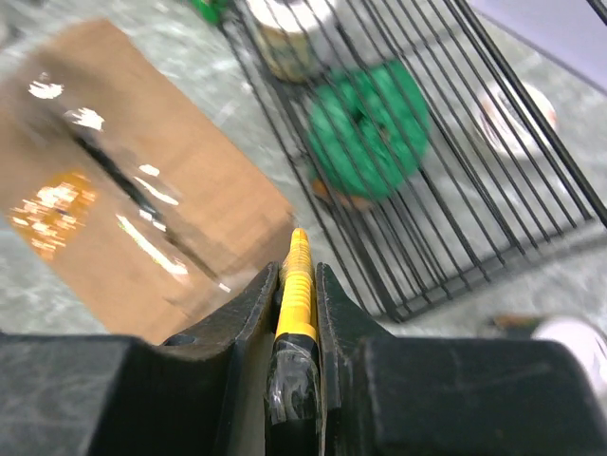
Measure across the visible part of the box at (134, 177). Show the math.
Physical size ≈ 15.6 cm
Opposite edges: (46, 261), (203, 114)
Size in the image = sqrt((203 - 46)^2 + (261 - 114)^2) = 215 px
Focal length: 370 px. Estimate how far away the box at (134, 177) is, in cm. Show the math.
Distance = focal length * physical size / size in the image = 370 * 15.6 / 215 = 26.8 cm
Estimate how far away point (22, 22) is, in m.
0.514
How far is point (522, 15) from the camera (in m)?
0.489
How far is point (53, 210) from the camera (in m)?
0.270
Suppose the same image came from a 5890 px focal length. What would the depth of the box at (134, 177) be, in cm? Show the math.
Distance = focal length * physical size / size in the image = 5890 * 15.6 / 215 = 427.4 cm
